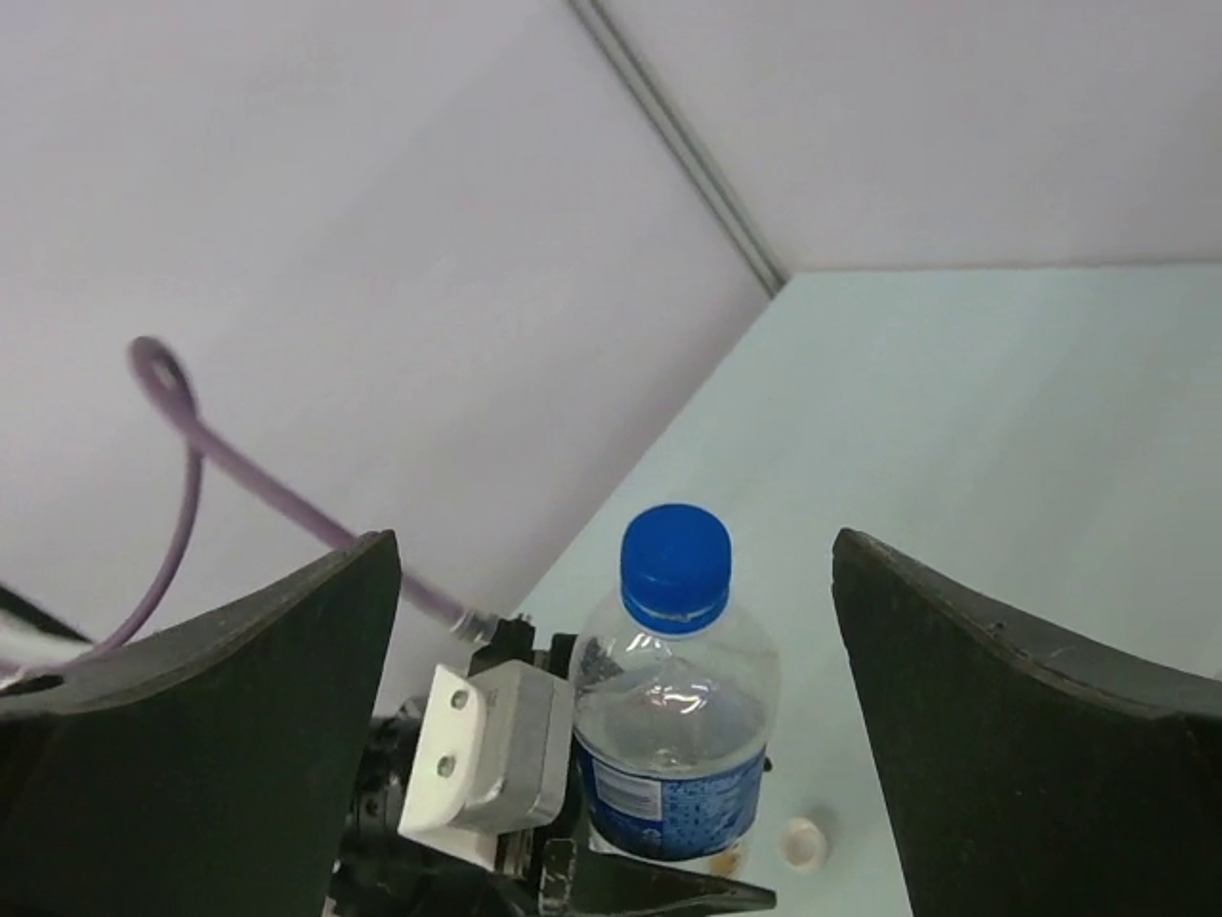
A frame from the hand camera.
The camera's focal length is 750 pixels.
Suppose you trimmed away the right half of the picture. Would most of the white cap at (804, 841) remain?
No
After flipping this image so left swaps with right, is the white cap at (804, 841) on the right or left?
Left
